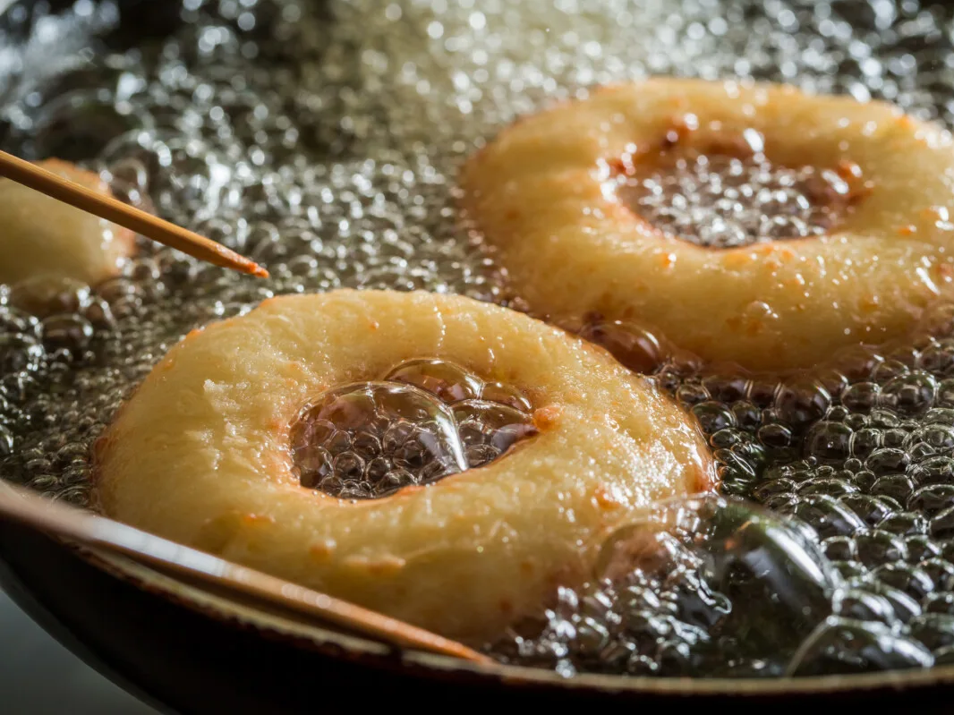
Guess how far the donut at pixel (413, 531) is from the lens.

Roughly 222 mm from the viewpoint.

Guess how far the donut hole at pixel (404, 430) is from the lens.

Roughly 245 mm from the viewpoint.

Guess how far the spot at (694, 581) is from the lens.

Roughly 225 mm from the viewpoint.

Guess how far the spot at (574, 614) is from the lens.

Roughly 222 mm from the viewpoint.

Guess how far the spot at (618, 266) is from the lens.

Roughly 271 mm from the viewpoint.

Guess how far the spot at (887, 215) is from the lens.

Roughly 279 mm from the viewpoint.

